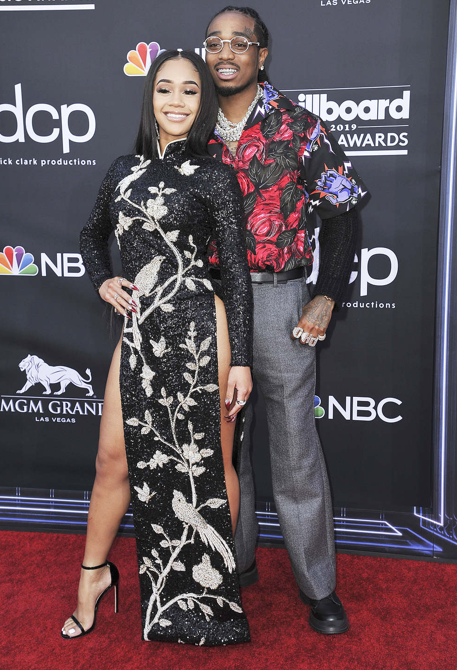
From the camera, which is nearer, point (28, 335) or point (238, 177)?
point (238, 177)

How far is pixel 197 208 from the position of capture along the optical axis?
1.60 meters

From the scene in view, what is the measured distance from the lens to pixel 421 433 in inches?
94.6

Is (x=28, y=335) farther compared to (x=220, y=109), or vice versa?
(x=28, y=335)

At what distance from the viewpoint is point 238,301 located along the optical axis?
1615 mm

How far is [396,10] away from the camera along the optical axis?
2.11 m

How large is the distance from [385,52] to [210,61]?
76cm

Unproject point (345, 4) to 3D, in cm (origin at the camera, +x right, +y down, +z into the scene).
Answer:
(42, -119, 214)

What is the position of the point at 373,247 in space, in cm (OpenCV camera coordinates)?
(57, -34, 231)

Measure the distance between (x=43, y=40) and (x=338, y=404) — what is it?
1.88 meters

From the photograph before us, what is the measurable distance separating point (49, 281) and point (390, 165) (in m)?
1.47

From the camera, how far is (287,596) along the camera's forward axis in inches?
82.3

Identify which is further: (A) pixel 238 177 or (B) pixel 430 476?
(B) pixel 430 476

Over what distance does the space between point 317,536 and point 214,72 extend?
4.82 ft

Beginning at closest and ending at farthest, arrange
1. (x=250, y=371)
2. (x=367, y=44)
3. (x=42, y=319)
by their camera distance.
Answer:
(x=250, y=371) → (x=367, y=44) → (x=42, y=319)

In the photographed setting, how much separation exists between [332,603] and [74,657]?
809 mm

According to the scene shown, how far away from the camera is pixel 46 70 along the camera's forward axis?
236 cm

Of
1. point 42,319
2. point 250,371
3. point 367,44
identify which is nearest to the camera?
point 250,371

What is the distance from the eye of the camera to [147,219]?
1595mm

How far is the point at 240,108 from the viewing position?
181cm

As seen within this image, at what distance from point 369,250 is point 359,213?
147mm

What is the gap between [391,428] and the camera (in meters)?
2.42

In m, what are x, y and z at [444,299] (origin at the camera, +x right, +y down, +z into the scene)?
(0.82, -0.13, 2.25)
